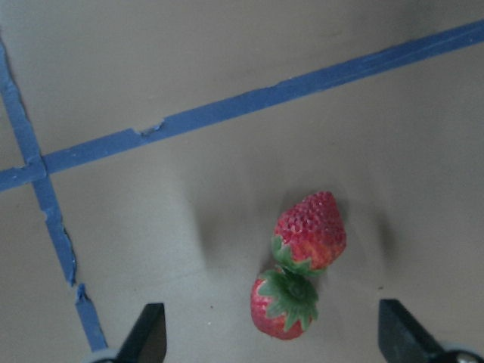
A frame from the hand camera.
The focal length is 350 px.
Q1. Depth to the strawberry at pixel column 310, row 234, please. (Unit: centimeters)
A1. About 15.1 cm from the camera.

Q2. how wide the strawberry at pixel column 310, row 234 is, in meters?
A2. roughly 0.034 m

